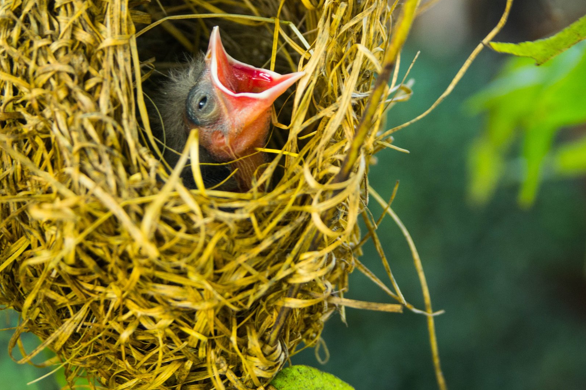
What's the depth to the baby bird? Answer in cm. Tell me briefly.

The depth of the baby bird is 14 cm.

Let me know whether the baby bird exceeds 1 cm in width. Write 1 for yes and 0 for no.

1

